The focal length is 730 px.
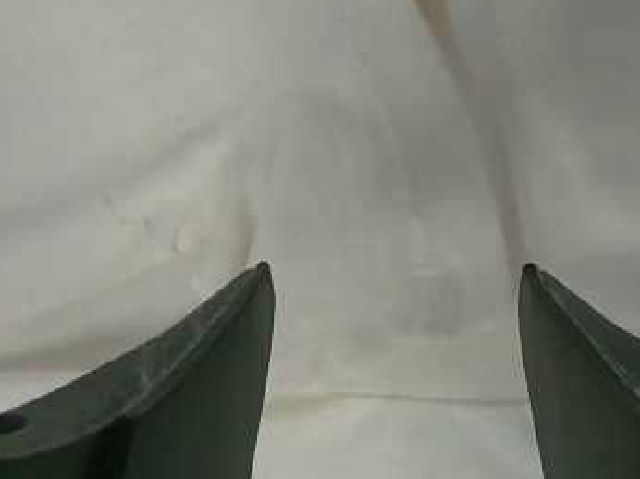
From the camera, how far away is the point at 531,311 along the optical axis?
136 mm

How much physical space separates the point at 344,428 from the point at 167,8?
0.141m

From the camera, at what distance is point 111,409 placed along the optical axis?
85mm

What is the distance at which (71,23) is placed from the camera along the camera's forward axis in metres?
0.234

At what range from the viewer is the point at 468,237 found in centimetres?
19.3

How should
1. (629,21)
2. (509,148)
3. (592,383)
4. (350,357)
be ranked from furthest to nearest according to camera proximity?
(350,357) > (509,148) > (629,21) > (592,383)

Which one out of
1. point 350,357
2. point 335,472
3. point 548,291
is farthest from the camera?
point 335,472

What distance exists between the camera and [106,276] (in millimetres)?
265

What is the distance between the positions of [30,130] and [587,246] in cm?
18.9

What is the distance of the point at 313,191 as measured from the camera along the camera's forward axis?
21.1 centimetres

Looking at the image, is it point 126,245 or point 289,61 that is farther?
point 126,245

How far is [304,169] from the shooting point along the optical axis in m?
0.210

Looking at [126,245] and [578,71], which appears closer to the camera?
[578,71]

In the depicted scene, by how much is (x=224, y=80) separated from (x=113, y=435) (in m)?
0.153

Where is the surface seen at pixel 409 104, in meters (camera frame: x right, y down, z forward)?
(0.024, -0.036, 0.187)

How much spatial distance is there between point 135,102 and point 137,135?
11 mm

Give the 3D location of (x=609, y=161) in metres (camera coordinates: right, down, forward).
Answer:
(0.070, -0.019, 0.168)

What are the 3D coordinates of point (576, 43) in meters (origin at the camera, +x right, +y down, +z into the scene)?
(0.060, -0.046, 0.162)

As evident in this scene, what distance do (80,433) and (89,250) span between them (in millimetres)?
199

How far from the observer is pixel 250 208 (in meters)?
0.224

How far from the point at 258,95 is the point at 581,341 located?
0.440 feet

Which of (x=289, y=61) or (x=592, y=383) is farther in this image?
(x=289, y=61)

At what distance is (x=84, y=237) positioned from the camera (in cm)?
26.4
